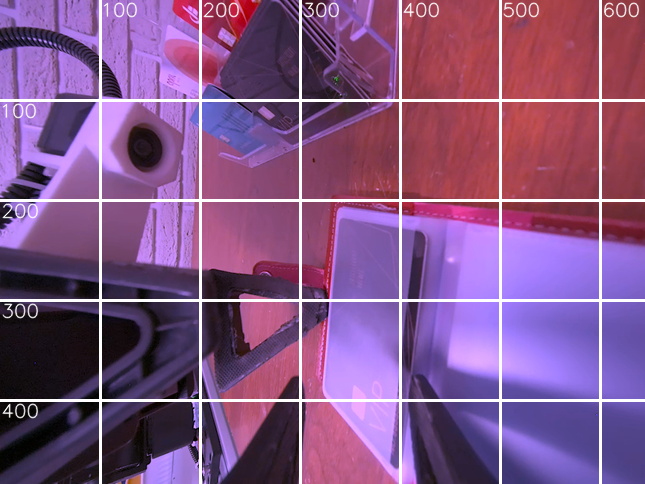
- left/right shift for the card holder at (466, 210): right 4 cm
